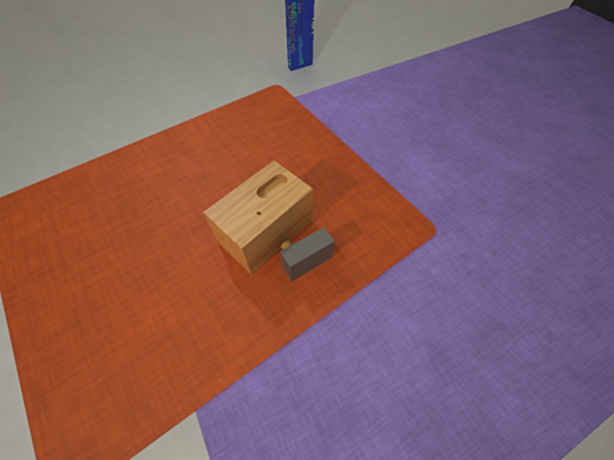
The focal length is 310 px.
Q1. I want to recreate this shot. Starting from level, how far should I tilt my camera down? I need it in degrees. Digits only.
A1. 59

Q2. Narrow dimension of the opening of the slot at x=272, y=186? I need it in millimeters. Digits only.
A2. 20

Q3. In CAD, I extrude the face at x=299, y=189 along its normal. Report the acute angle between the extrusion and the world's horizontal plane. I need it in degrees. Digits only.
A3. 90

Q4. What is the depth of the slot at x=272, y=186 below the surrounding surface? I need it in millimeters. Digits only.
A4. 9

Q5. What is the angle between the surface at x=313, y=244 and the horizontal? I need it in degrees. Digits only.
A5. 0

